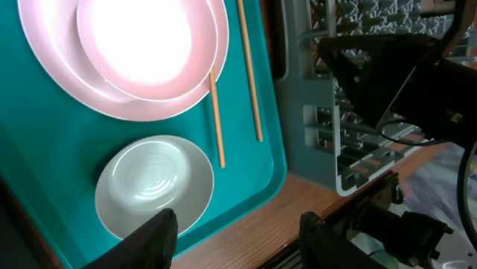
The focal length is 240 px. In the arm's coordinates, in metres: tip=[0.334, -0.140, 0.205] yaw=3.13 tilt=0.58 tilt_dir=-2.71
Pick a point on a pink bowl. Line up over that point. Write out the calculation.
Pink bowl: pixel (147, 38)
Going straight down, the gripper lands at: (150, 135)
Gap right in the picture ≈ 0.009 m
Gap up in the picture ≈ 0.096 m
Picture right, in the arm's axes = (cos(yaw), sin(yaw)) = (cos(3.13), sin(3.13)) = (-1.000, 0.012)
Picture up, in the arm's axes = (-sin(yaw), cos(yaw)) = (-0.012, -1.000)
Move = gap right × picture right + gap up × picture up = 0.009 × (-1.000, 0.012) + 0.096 × (-0.012, -1.000) = (-0.010, -0.096) m
Goal = tip + move = (0.334, -0.140) + (-0.010, -0.096) = (0.324, -0.236) m
Distance to move = √((-0.010)² + (-0.096)²) = 0.097 m
Lined up to begin with (within 0.02 m)? 0.097 ≥ 0.02, so no
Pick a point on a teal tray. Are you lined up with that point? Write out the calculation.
Teal tray: pixel (62, 140)
Going straight down, the gripper lands at: (150, 135)
Gap right in the picture ≈ -0.077 m
Gap up in the picture ≈ -0.005 m
Picture right, in the arm's axes = (cos(yaw), sin(yaw)) = (cos(3.13), sin(3.13)) = (-1.000, 0.012)
Picture up, in the arm's axes = (-sin(yaw), cos(yaw)) = (-0.012, -1.000)
Move = gap right × picture right + gap up × picture up = -0.077 × (-1.000, 0.012) + (-0.005) × (-0.012, -1.000) = (0.077, 0.004) m
Goal = tip + move = (0.334, -0.140) + (0.077, 0.004) = (0.411, -0.136) m
Distance to move = √(0.077² + 0.004²) = 0.077 m
Lined up (within 0.02 m)? 0.077 ≥ 0.02, so no
